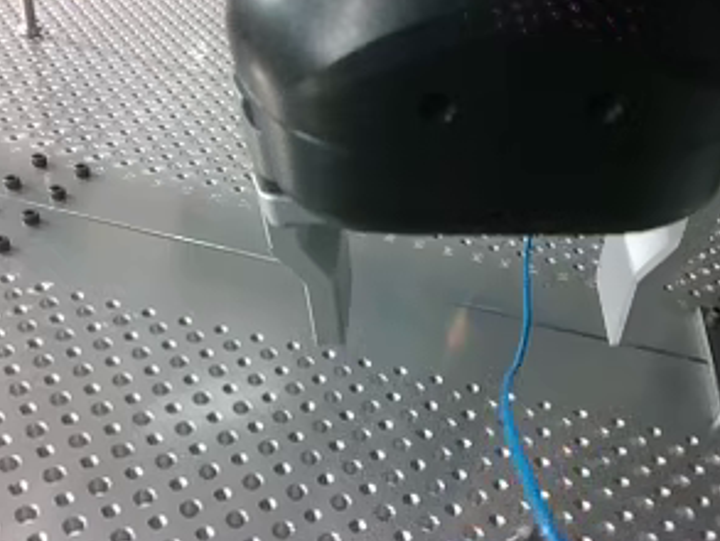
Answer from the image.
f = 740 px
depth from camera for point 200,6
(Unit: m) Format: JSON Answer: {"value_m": 0.799}
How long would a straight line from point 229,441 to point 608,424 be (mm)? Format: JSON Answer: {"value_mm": 195}
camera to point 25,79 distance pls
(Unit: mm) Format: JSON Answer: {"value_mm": 616}
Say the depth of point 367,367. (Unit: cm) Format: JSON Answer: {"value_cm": 40.0}
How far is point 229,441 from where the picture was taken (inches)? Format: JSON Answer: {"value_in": 14.0}
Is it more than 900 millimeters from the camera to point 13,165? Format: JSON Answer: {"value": false}
